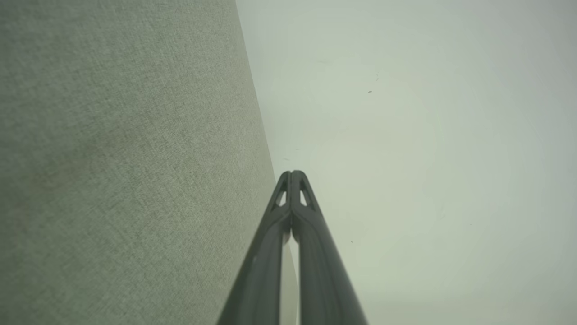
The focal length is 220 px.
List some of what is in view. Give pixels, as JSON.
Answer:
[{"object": "grey fabric", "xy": [126, 163]}]

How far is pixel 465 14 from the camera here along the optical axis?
1.182 ft
